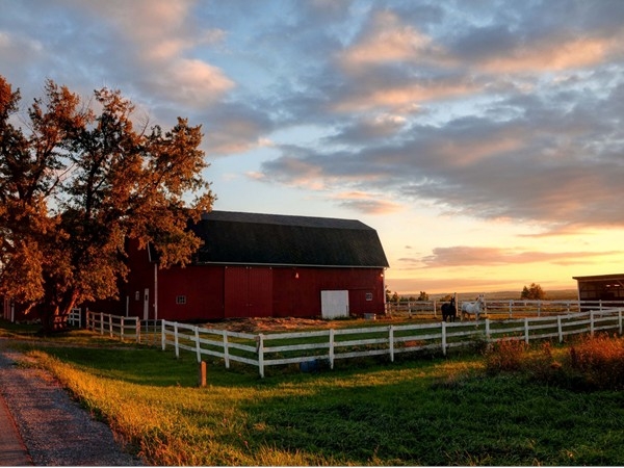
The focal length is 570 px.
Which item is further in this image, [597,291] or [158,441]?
[597,291]

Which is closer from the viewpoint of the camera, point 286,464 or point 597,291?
point 286,464

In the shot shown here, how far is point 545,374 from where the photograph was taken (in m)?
13.5

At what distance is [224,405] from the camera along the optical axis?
12.6m

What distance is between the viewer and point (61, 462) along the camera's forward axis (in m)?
7.81

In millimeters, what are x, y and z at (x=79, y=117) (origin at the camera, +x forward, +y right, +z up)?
(30781, -12506, 6295)

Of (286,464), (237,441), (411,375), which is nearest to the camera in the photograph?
(286,464)

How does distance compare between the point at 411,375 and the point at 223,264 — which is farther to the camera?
the point at 223,264

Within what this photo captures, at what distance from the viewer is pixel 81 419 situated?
1023 cm

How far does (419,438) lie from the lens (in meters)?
9.81

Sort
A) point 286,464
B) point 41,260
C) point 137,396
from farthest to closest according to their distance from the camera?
1. point 41,260
2. point 137,396
3. point 286,464

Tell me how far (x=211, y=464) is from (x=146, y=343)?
20371 mm

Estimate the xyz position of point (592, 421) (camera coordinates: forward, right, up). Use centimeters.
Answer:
(1056, 517, -347)

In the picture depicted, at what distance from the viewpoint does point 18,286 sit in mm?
27594

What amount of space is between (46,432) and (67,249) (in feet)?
74.0

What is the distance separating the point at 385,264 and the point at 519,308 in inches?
507

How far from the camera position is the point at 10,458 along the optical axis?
7.96 metres

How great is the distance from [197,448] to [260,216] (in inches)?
1513

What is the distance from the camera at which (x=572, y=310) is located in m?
43.9

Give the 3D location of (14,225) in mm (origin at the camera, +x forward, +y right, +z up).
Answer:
(28734, -14965, 444)

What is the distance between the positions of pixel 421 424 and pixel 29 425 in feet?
22.7

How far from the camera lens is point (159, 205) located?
3253 centimetres

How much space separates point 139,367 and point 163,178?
48.2 feet
